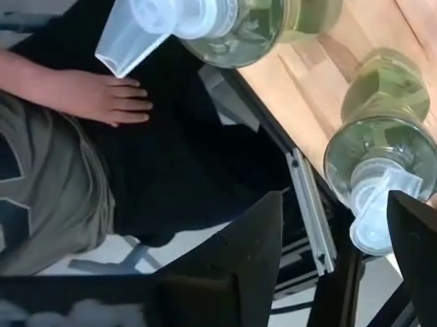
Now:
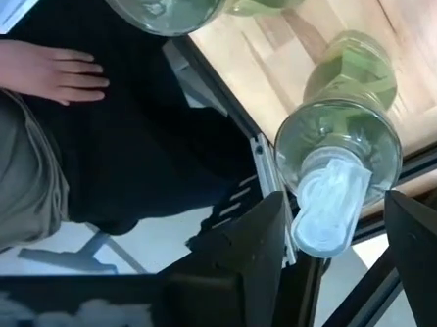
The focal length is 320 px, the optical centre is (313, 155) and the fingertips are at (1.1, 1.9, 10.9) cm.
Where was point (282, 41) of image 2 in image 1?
[316, 61]
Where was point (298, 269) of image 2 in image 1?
[336, 278]
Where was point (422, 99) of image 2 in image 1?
out of view
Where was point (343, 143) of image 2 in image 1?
[387, 154]
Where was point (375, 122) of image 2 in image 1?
[415, 134]
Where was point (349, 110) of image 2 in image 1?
[388, 123]
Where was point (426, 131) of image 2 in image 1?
out of view
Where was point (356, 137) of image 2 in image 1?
[398, 148]
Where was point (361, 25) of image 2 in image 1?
[390, 43]
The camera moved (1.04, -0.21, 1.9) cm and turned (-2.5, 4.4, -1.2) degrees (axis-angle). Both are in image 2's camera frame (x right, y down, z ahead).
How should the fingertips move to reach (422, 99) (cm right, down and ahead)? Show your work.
Same point in image 1: out of view, so can't triangulate
Depth ~ 32.5 cm
Right of the camera = (x - centre x) * depth / focal length = (422 - 313) * 32.5 / 320 = 11.1 cm
Down from the camera = (y - centre y) * depth / focal length = (99 - 155) * 32.5 / 320 = -5.7 cm
From the fingertips = (right, down, depth) - fingertips = (11.1, -5.7, 32.5) - (1.1, 1.9, 10.9) = (10.0, -7.6, 21.6) cm
Would closing now pinch that exact spot? no
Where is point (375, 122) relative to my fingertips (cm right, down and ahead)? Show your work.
Same point in image 1: (415, 134)
Lens distortion: small
Corrected for the turn = (415, 134) rotated by (2.5, -4.4, 1.2) degrees = (389, 122)
Shift in x = 389 - 375 = 14 px
Pixels from centre = 389 - 313 = 76 px
Depth = (focal length * move right - pixels from centre * move ahead) / shift = (320 * 1.04 - 76 * 1.9) / 14 = (332.8 - 144.4) / 14 = 188.4 / 14 = 13.5 cm
Right of the camera = (x - centre x) * depth / focal length = (375 - 313) * 13.5 / 320 = 2.6 cm
Down from the camera = (y - centre y) * depth / focal length = (122 - 155) * 13.5 / 320 = -1.4 cm
From the fingertips = (right, down, depth) - fingertips = (2.6, -1.4, 13.5) - (1.1, 1.9, 10.9) = (1.5, -3.3, 2.6) cm
Would closing now pinch that exact spot? no
